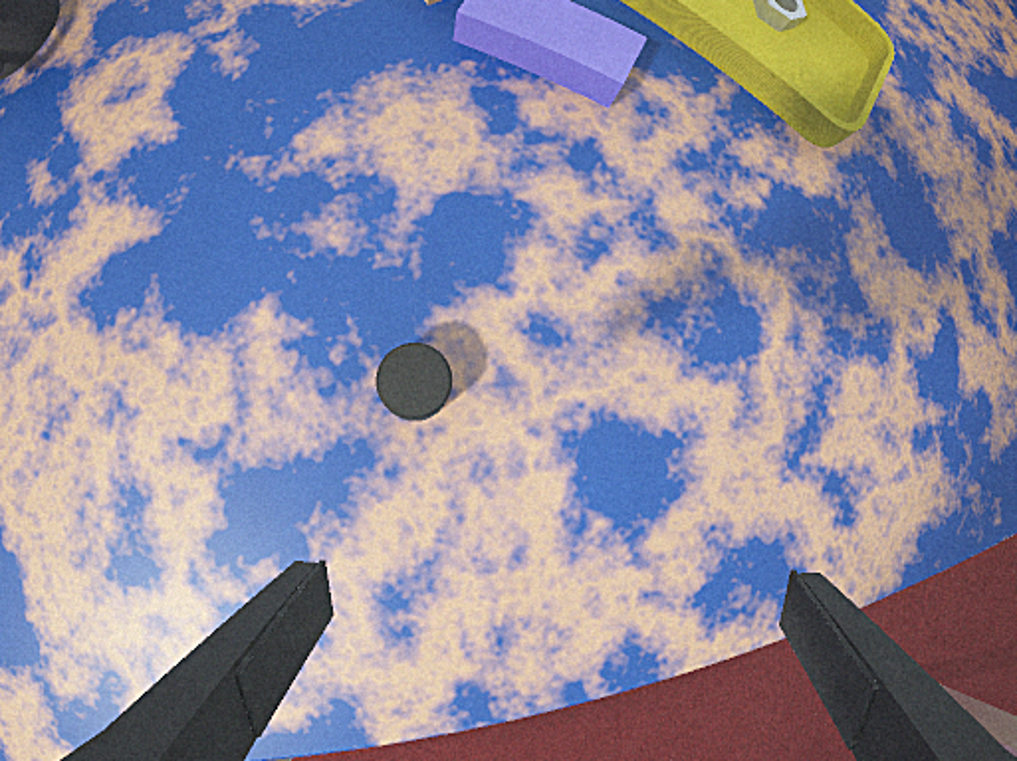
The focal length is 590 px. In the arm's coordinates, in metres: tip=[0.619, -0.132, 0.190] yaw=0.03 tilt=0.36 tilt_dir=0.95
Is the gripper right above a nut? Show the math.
Nut: pixel (774, 12)
Where the gripper would land: (479, 508)
Offset right in the image ≈ 0.180 m
Offset up in the image ≈ 0.330 m
Image right, in the arm's axes = (cos(yaw), sin(yaw)) = (cos(0.03), sin(0.03)) = (1.000, 0.030)
Image up, in the arm's axes = (-sin(yaw), cos(yaw)) = (-0.030, 1.000)
Move = offset right × image right + offset up × image up = 0.180 × (1.000, 0.030) + 0.330 × (-0.030, 1.000) = (0.170, 0.335) m
Goal = tip + move = (0.619, -0.132) + (0.170, 0.335) = (0.789, 0.203) m
Distance to move = √(0.170² + 0.335²) = 0.376 m
Lined up (within 0.02 m)? 0.376 ≥ 0.02, so no
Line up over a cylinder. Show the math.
Cylinder: pixel (415, 381)
Where the gripper would land: (479, 508)
Offset right in the image ≈ -0.032 m
Offset up in the image ≈ 0.058 m
Image right, in the arm's axes = (cos(yaw), sin(yaw)) = (cos(0.03), sin(0.03)) = (1.000, 0.030)
Image up, in the arm's axes = (-sin(yaw), cos(yaw)) = (-0.030, 1.000)
Move = offset right × image right + offset up × image up = -0.032 × (1.000, 0.030) + 0.058 × (-0.030, 1.000) = (-0.034, 0.057) m
Goal = tip + move = (0.619, -0.132) + (-0.034, 0.057) = (0.585, -0.075) m
Distance to move = √((-0.034)² + 0.057²) = 0.066 m
Lined up to begin with (within 0.02 m)? 0.066 ≥ 0.02, so no
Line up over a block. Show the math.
Block: pixel (548, 36)
Where the gripper would land: (479, 508)
Offset right in the image ≈ 0.022 m
Offset up in the image ≈ 0.249 m
Image right, in the arm's axes = (cos(yaw), sin(yaw)) = (cos(0.03), sin(0.03)) = (1.000, 0.030)
Image up, in the arm's axes = (-sin(yaw), cos(yaw)) = (-0.030, 1.000)
Move = offset right × image right + offset up × image up = 0.022 × (1.000, 0.030) + 0.249 × (-0.030, 1.000) = (0.015, 0.250) m
Goal = tip + move = (0.619, -0.132) + (0.015, 0.250) = (0.634, 0.118) m
Distance to move = √(0.015² + 0.250²) = 0.250 m
Lined up to begin with (within 0.02 m)? 0.250 ≥ 0.02, so no
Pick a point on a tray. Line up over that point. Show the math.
Tray: pixel (805, 50)
Where the gripper would land: (479, 508)
Offset right in the image ≈ 0.213 m
Offset up in the image ≈ 0.316 m
Image right, in the arm's axes = (cos(yaw), sin(yaw)) = (cos(0.03), sin(0.03)) = (1.000, 0.030)
Image up, in the arm's axes = (-sin(yaw), cos(yaw)) = (-0.030, 1.000)
Move = offset right × image right + offset up × image up = 0.213 × (1.000, 0.030) + 0.316 × (-0.030, 1.000) = (0.204, 0.322) m
Goal = tip + move = (0.619, -0.132) + (0.204, 0.322) = (0.823, 0.190) m
Distance to move = √(0.204² + 0.322²) = 0.381 m
Lined up to begin with (within 0.02 m)? 0.381 ≥ 0.02, so no
